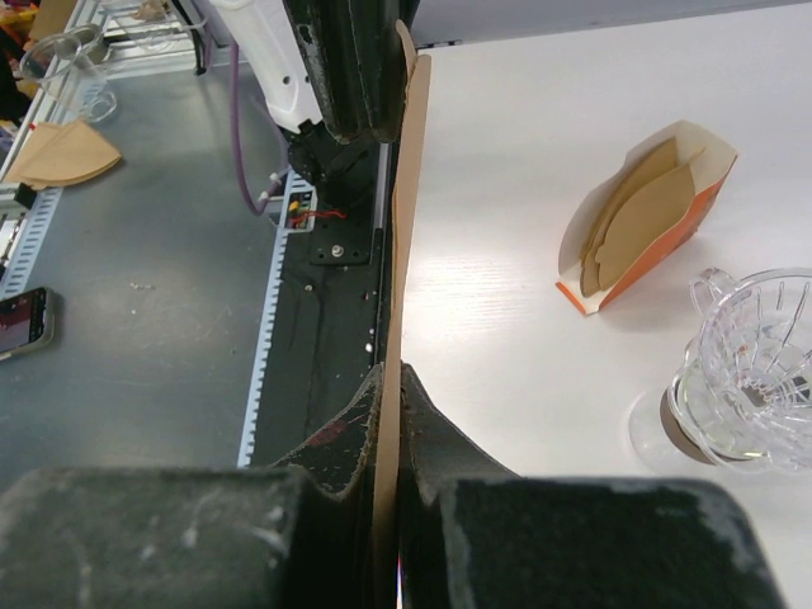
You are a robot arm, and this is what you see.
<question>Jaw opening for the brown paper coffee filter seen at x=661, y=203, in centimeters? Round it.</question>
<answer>4 centimeters</answer>
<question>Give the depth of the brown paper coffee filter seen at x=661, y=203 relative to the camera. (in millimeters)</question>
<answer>434 millimeters</answer>
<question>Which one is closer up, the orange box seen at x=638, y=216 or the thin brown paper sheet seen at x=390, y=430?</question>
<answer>the thin brown paper sheet</answer>
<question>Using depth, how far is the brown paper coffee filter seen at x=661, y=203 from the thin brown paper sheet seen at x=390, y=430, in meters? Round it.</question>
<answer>0.42 meters</answer>
